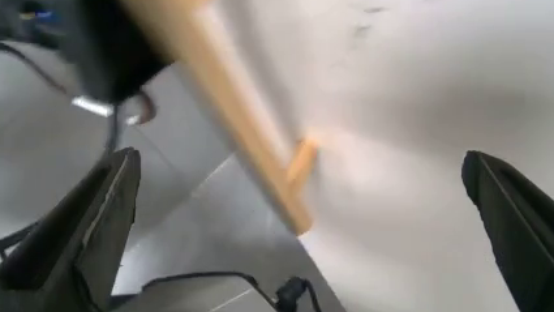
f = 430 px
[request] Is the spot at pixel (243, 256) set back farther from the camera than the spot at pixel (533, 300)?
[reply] Yep
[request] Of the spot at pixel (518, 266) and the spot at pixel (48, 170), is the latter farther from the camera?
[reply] Yep
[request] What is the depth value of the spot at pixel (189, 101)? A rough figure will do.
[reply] The z-distance from the camera to the spot at pixel (189, 101) is 81 centimetres.
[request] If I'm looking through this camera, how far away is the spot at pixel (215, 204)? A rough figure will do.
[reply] Seen from the camera, the spot at pixel (215, 204) lies at a depth of 90 centimetres.
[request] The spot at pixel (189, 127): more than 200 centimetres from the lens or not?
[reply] Nope
